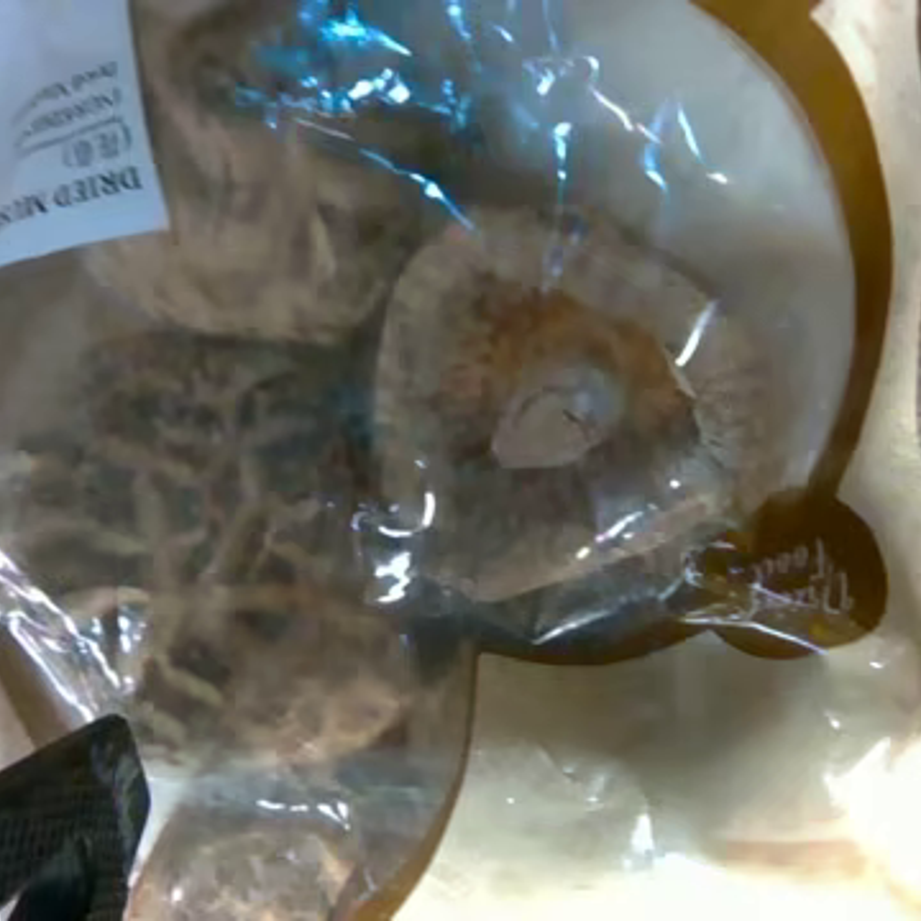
Query: Sideways and up-down adjustment to point the claw at the white label in cm? Just the number. Positive means right and up.
Result: (-6.2, 7.2)
Query: How deep is the white label relative to the fingertips, in the gripper's pointing direction in cm? Just the number.
Result: 3.0
